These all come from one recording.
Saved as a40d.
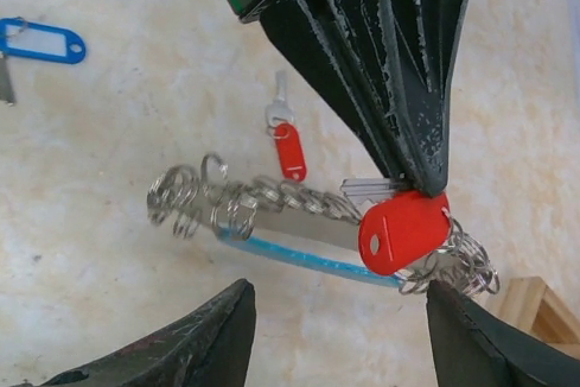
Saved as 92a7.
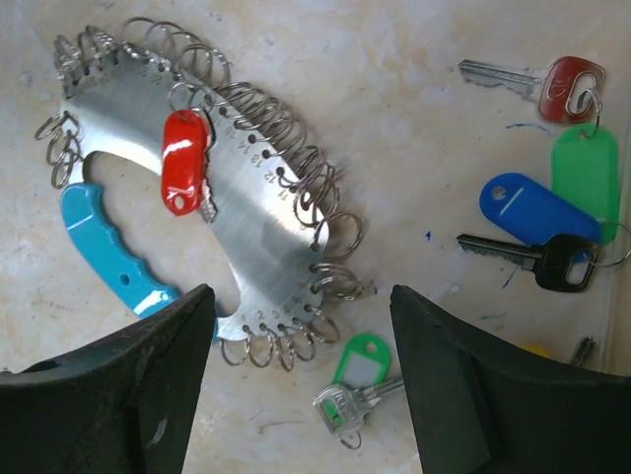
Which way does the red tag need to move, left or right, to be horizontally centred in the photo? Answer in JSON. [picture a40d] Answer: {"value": "left"}
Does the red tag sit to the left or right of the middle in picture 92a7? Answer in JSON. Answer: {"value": "left"}
